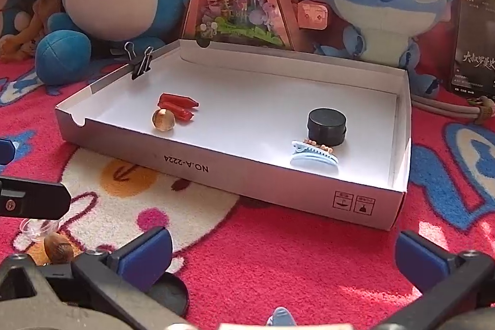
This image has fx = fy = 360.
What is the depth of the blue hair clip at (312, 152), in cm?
28.8
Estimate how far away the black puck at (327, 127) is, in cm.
31.3
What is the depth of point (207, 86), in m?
0.40
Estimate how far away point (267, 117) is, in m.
0.35
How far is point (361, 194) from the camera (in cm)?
22.1
